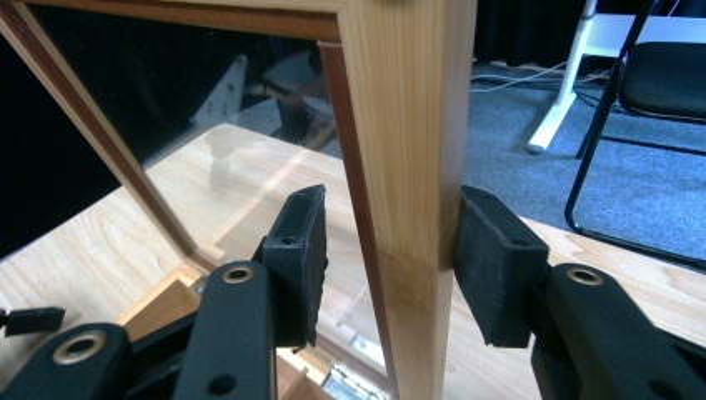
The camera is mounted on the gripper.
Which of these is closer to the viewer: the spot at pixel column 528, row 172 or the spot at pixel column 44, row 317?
spot at pixel column 44, row 317
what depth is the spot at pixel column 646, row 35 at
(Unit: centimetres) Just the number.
120.6
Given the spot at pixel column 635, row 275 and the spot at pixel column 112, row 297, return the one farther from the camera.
spot at pixel column 112, row 297
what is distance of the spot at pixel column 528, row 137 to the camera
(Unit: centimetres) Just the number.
144.7
